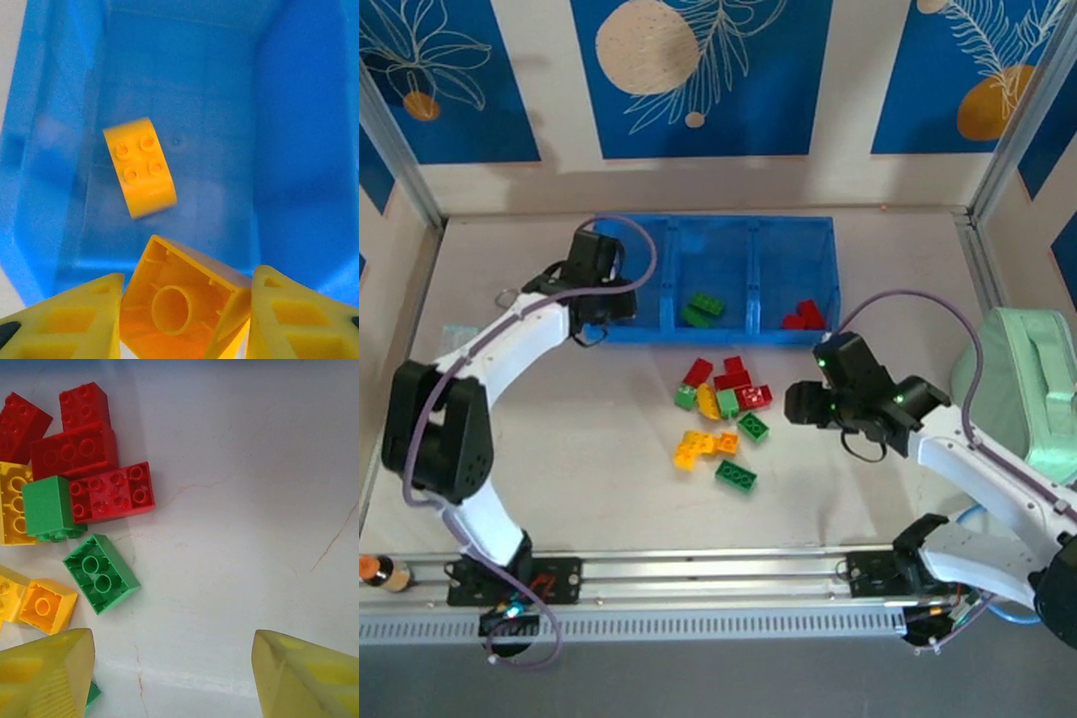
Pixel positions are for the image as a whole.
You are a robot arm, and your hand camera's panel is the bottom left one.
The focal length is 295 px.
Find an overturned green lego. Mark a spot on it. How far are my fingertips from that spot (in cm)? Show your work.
Where the fingertips would meet: pixel (174, 643), depth ≈ 9.4 cm
Overturned green lego: pixel (101, 573), depth ≈ 20.4 cm
Ahead = object depth - fingertip depth = 20.4 - 9.4 = 11.0 cm
Right of the fingertips ≈ -4.9 cm
Down from the fingertips ≈ -0.9 cm
Straight-line distance = √(ahead² + right² + down²) = √(11.0² + (-4.9)² + (-0.9)²) = 12.1 cm
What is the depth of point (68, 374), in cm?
24.5
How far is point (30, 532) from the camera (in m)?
0.209
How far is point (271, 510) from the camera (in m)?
0.195
